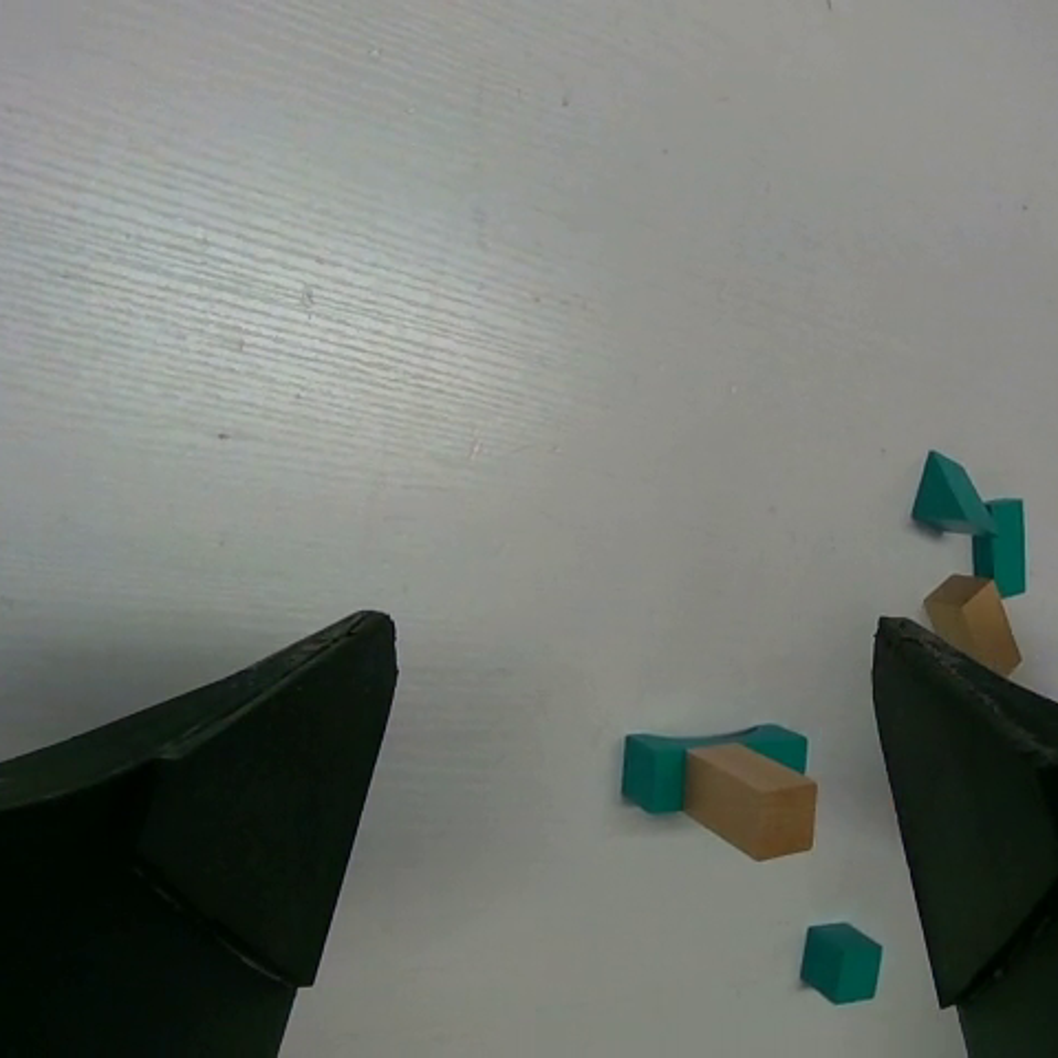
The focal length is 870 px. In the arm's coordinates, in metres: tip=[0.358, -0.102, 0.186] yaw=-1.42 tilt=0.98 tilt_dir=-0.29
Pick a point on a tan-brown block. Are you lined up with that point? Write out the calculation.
Tan-brown block: at (748, 799)
Where the gripper would land if lowered straight down: (378, 573)
Offset right in the image ≈ 0.107 m
Offset up in the image ≈ -0.078 m
Image right, in the arm's axes = (cos(yaw), sin(yaw)) = (cos(-1.42), sin(-1.42)) = (0.150, -0.989)
Image up, in the arm's axes = (-sin(yaw), cos(yaw)) = (0.989, 0.150)
Move = offset right × image right + offset up × image up = 0.107 × (0.150, -0.989) + (-0.078) × (0.989, 0.150) = (-0.061, -0.118) m
Target = tip + move = (0.358, -0.102) + (-0.061, -0.118) = (0.297, -0.220) m
Distance to move = √((-0.061)² + (-0.118)²) = 0.133 m
Lined up (within 0.02 m)? 0.133 ≥ 0.02, so no
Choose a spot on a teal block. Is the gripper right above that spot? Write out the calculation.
Teal block: at (840, 964)
Where the gripper would land if lowered straight down: (378, 573)
Offset right in the image ≈ 0.197 m
Offset up in the image ≈ -0.184 m
Image right, in the arm's axes = (cos(yaw), sin(yaw)) = (cos(-1.42), sin(-1.42)) = (0.150, -0.989)
Image up, in the arm's axes = (-sin(yaw), cos(yaw)) = (0.989, 0.150)
Move = offset right × image right + offset up × image up = 0.197 × (0.150, -0.989) + (-0.184) × (0.989, 0.150) = (-0.152, -0.222) m
Target = tip + move = (0.358, -0.102) + (-0.152, -0.222) = (0.206, -0.324) m
Distance to move = √((-0.152)² + (-0.222)²) = 0.269 m
Lined up (within 0.02 m)? 0.269 ≥ 0.02, so no
